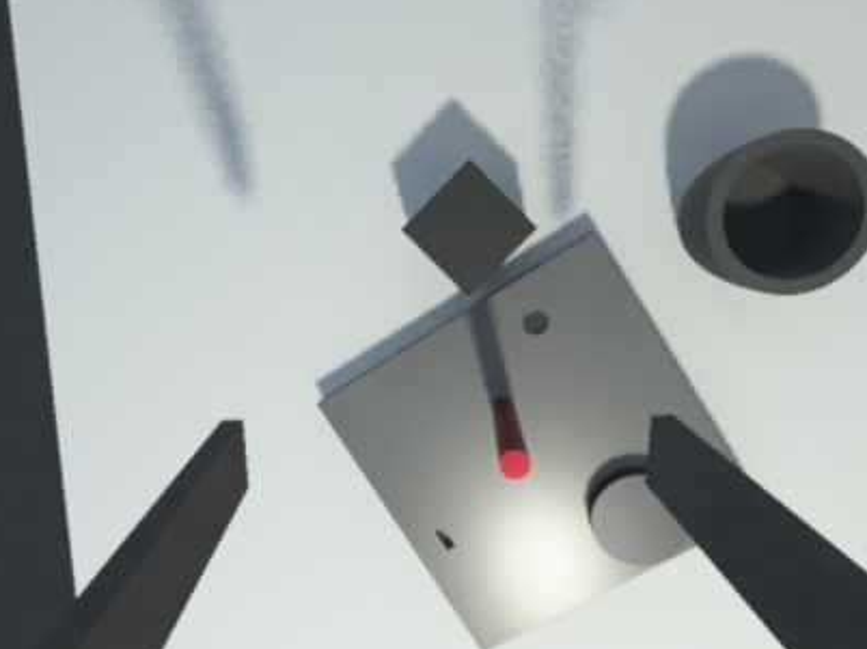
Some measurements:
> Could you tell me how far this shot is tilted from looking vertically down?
Around 9°
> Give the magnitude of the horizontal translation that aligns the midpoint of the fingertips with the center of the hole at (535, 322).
Around 4 cm
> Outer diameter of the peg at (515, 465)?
Around 1 cm
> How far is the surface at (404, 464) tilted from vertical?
Around 90°
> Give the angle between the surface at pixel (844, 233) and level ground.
Around 88°
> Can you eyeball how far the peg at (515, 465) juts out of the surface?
Around 6 cm
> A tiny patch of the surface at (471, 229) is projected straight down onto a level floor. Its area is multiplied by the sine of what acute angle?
Around 90°
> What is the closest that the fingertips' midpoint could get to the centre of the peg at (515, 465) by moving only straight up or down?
Around 2 cm
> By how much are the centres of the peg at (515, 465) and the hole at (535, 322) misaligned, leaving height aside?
Around 4 cm
